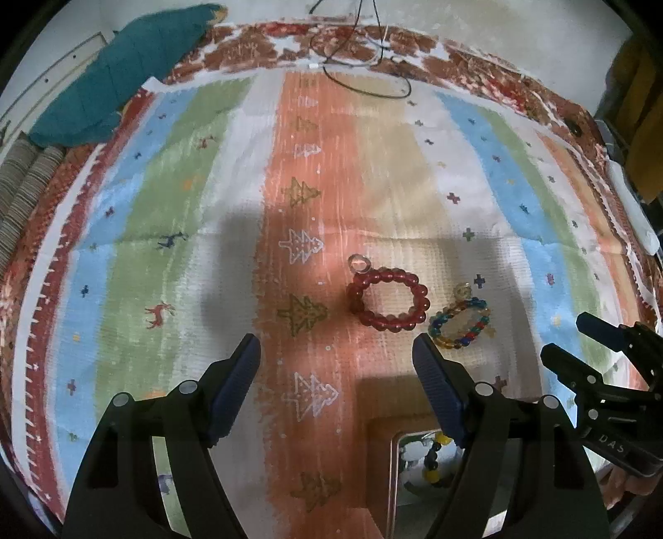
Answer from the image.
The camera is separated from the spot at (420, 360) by 0.104 m.
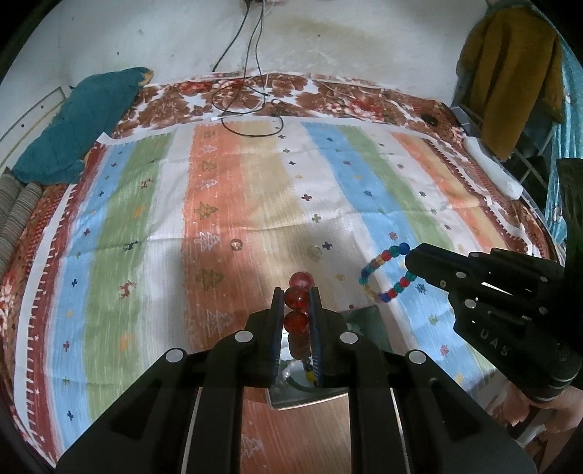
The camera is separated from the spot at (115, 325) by 0.223 m.
